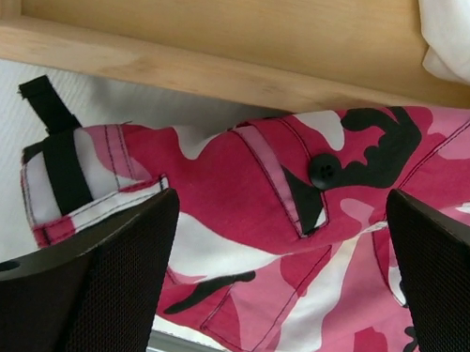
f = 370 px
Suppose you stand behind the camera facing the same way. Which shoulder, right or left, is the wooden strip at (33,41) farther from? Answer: Right
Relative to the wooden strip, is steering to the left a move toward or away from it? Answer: Toward
